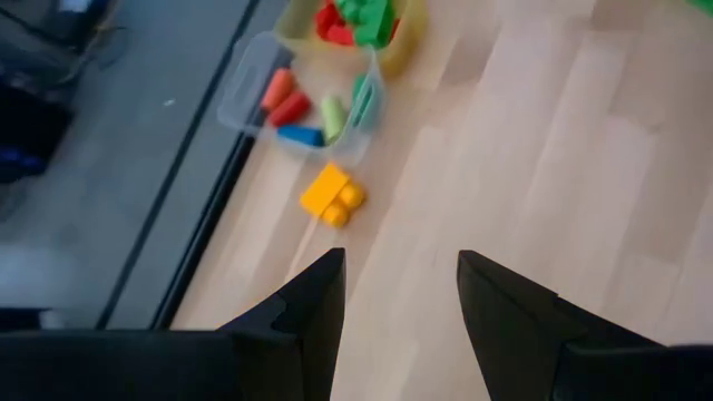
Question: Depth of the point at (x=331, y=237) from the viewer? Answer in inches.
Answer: About 17.9 in.

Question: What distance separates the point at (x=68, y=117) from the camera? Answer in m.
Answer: Depth: 2.414 m.

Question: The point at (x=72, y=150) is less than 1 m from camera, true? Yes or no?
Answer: no

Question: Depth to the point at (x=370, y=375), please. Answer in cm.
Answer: Approximately 39.1 cm.

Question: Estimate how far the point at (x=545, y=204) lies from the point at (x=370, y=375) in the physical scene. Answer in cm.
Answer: Estimated: 26.1 cm.

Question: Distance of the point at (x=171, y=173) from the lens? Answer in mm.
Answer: 1890 mm, roughly.

